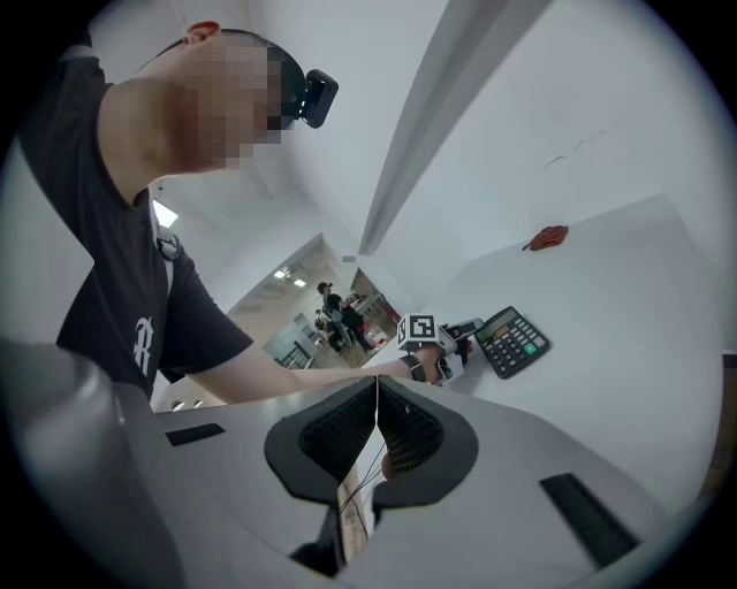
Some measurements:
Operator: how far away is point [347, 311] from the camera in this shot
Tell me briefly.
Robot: Maybe 291 cm.
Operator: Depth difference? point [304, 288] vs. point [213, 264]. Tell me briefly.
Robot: Estimated 240 cm.
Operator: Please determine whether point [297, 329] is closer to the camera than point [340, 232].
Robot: No
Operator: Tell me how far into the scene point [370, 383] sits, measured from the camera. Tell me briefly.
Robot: Around 10 cm.
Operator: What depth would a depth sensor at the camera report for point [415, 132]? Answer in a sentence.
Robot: The camera is 57 cm from point [415, 132].
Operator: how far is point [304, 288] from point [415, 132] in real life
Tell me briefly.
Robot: Looks like 426 cm.
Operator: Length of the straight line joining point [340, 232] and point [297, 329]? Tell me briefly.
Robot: Just about 335 cm.
